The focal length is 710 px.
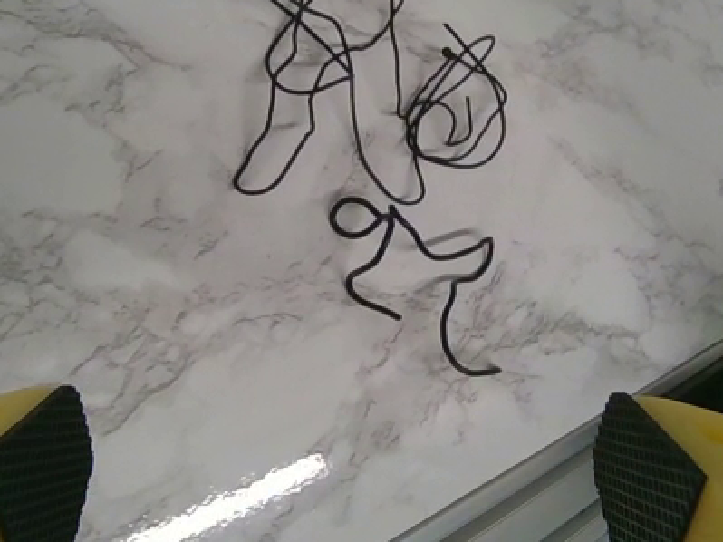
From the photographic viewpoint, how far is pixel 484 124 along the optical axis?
0.374m

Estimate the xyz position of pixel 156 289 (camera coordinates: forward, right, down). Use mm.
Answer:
(255, -74, 6)

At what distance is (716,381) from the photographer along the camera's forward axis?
1.577 feet

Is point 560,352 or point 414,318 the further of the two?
point 560,352

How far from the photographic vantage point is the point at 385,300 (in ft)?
1.051

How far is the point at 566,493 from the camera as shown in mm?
385

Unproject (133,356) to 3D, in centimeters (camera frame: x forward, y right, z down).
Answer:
(24.8, -8.0, 3.0)

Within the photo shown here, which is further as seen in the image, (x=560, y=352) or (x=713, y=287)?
(x=713, y=287)

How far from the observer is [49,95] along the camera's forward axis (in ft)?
0.774

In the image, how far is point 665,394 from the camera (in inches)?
17.87

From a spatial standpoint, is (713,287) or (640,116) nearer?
(640,116)

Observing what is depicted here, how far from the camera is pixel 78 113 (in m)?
0.242

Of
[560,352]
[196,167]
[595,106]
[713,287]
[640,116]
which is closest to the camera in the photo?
[196,167]

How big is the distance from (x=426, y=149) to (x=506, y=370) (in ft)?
0.390

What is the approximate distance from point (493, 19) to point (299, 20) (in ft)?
0.445

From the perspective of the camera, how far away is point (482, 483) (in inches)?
13.67

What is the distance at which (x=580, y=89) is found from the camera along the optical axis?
17.07 inches

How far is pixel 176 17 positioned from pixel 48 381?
144mm

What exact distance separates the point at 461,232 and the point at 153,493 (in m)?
0.188

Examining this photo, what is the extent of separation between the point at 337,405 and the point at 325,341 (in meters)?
0.027

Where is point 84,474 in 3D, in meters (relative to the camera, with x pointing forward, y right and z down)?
(0.105, -0.041, 0.030)

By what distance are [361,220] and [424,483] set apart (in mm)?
120

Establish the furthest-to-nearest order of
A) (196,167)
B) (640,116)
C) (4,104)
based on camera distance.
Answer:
(640,116) → (196,167) → (4,104)
